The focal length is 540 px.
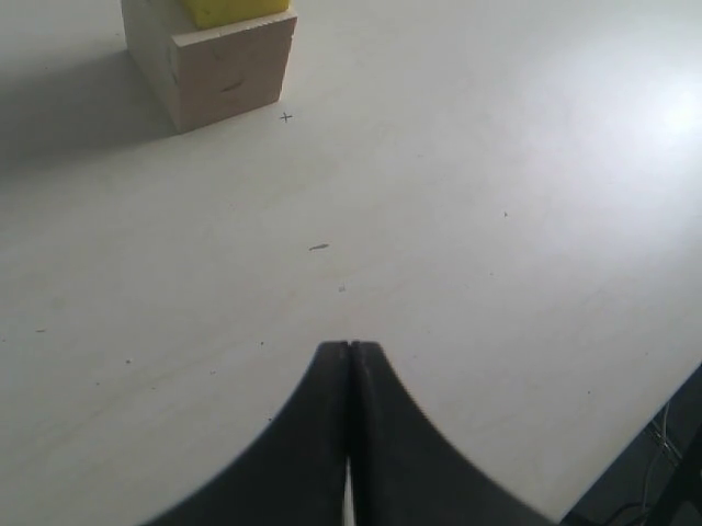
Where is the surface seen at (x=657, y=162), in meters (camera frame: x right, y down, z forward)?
(0.267, -0.066, 0.472)

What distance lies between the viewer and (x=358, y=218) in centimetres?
37.1

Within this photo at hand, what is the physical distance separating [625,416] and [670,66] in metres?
0.368

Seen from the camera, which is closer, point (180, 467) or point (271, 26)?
point (180, 467)

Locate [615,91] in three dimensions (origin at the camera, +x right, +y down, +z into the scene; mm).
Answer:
(245, -136, 501)

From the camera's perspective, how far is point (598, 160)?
1.492ft

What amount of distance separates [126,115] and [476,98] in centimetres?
27.2

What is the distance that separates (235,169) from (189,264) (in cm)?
7.5

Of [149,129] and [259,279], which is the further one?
[149,129]

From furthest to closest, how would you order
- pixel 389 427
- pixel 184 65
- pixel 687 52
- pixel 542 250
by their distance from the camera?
1. pixel 687 52
2. pixel 542 250
3. pixel 184 65
4. pixel 389 427

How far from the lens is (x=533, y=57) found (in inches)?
19.43

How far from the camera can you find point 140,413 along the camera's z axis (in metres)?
0.284

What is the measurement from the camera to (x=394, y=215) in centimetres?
37.9

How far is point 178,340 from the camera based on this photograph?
12.00 inches

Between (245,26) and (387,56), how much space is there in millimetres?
166

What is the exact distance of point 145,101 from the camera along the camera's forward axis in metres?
0.370

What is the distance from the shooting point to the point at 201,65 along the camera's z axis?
317 millimetres
